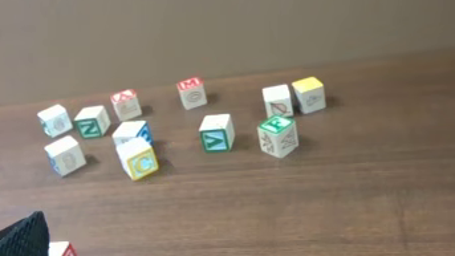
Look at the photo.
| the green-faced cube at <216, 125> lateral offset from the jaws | Left: 4.4 centimetres. |
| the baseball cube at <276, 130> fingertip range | 33.5 centimetres. |
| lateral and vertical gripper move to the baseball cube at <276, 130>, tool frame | Right: 1.8 centimetres; down: 15.1 centimetres. |
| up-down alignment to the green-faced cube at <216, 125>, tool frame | Down: 16.3 centimetres. |
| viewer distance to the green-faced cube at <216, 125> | 46.3 centimetres. |
